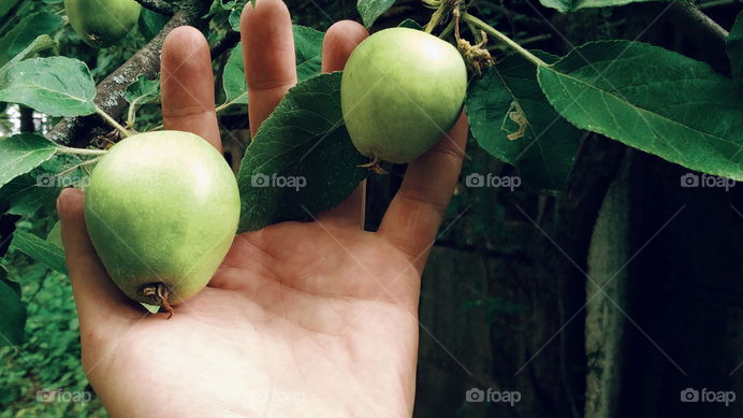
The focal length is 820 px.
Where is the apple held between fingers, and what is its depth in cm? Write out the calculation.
Location: (162, 214)
Edge pixels: (158, 304), (164, 130)
Apparent size = sqrt((164 - 158)^2 + (304 - 130)^2) = 174 px
True size: about 6.4 cm
Depth = focal length * true size / apparent size = 820 * 6.4 / 174 = 30.2 cm
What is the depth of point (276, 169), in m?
0.328
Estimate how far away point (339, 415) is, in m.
0.353
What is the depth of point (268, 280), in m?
0.389
